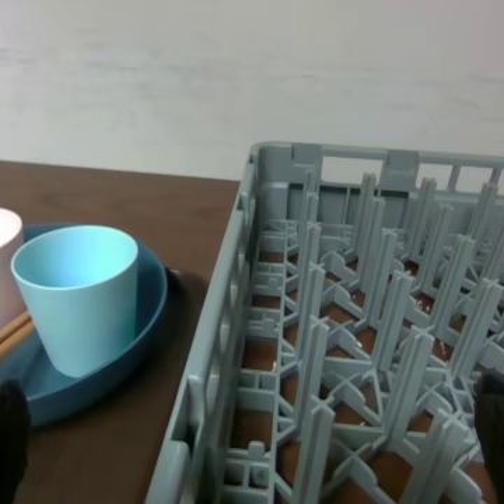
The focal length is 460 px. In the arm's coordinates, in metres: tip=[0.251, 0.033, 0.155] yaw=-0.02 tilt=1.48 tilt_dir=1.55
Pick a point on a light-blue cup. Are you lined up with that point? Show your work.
Light-blue cup: pixel (73, 266)
Going straight down, the gripper lands: below the picture
Error right in the picture ≈ -0.117 m
Error up in the picture ≈ 0.202 m
Picture right, in the arm's axes = (cos(yaw), sin(yaw)) = (cos(-0.02), sin(-0.02)) = (1.000, -0.020)
Picture up, in the arm's axes = (-sin(yaw), cos(yaw)) = (0.020, 1.000)
Move = error right × picture right + error up × picture up = -0.117 × (1.000, -0.020) + 0.202 × (0.020, 1.000) = (-0.113, 0.204) m
New position = tip + move = (0.251, 0.033) + (-0.113, 0.204) = (0.138, 0.237) m
Length of the move = √((-0.113)² + 0.204²) = 0.233 m
Lined up (within 0.02 m)? 0.233 ≥ 0.02, so no
